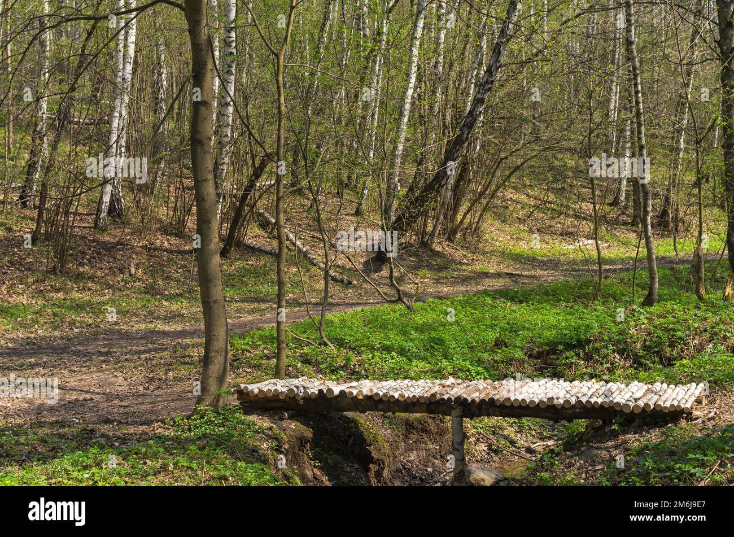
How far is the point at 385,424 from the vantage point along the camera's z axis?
867cm

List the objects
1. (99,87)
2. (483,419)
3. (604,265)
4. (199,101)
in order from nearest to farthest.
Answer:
(199,101), (483,419), (99,87), (604,265)

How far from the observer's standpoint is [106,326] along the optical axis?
480 inches

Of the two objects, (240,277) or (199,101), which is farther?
(240,277)

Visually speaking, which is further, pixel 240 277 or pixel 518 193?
pixel 518 193

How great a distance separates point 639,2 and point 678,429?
908 cm

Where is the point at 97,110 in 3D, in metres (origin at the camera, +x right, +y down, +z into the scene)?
(-5.92, -3.47, 14.68)

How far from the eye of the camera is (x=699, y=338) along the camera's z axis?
10641 mm

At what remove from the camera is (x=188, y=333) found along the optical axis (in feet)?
39.2

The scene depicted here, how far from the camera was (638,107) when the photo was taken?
467 inches

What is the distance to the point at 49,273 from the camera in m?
13.8

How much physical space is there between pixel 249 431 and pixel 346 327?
5.02 meters

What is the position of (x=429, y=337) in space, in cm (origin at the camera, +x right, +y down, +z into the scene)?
(105, 116, 1129)

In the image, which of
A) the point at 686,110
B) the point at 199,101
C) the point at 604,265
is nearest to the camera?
the point at 199,101

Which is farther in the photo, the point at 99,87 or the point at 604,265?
the point at 604,265

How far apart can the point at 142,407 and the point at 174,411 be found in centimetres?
53

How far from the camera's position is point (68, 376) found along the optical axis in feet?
30.9

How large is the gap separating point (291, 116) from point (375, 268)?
18.5ft

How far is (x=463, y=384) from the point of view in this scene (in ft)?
27.7

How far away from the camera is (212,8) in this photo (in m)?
18.7

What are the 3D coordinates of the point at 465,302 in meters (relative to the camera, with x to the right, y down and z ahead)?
(2.04, 0.70, 13.83)

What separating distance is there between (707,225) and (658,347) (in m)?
7.77

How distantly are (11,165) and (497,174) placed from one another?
14441mm
